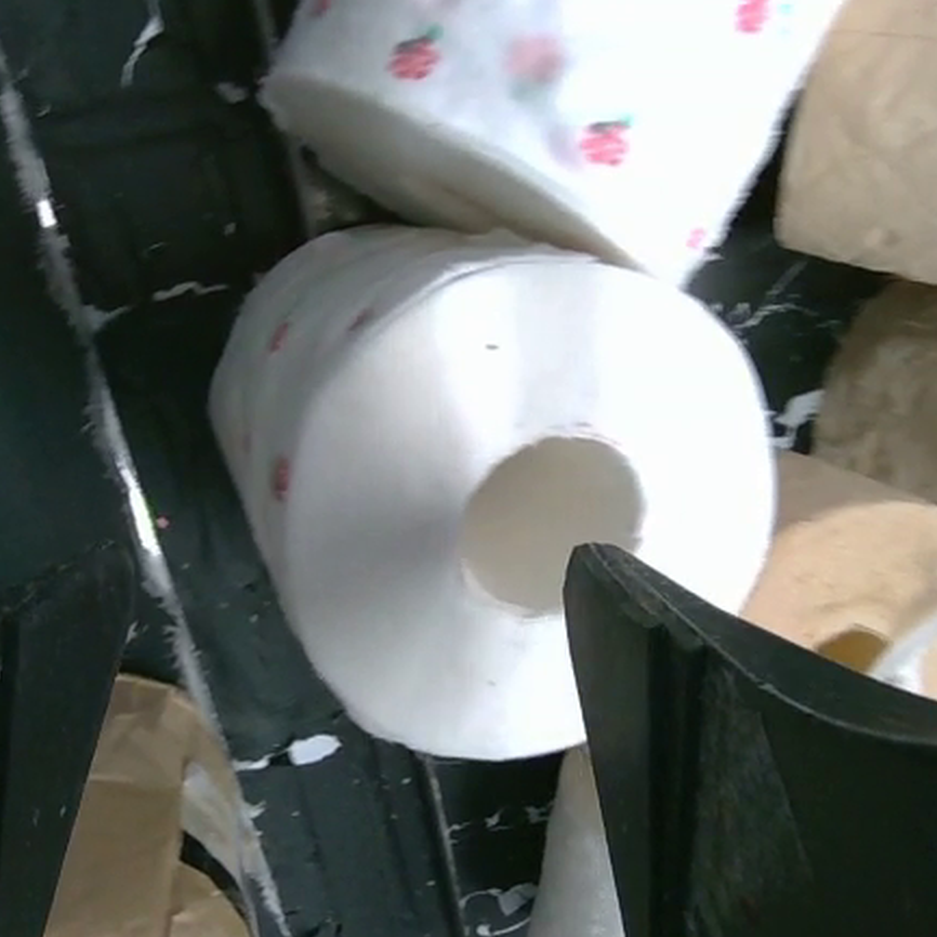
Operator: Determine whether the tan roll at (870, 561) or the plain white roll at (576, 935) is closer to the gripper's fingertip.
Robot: tan roll
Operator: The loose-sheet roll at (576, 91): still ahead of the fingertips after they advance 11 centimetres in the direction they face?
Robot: No.
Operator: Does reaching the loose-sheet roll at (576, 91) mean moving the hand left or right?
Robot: right
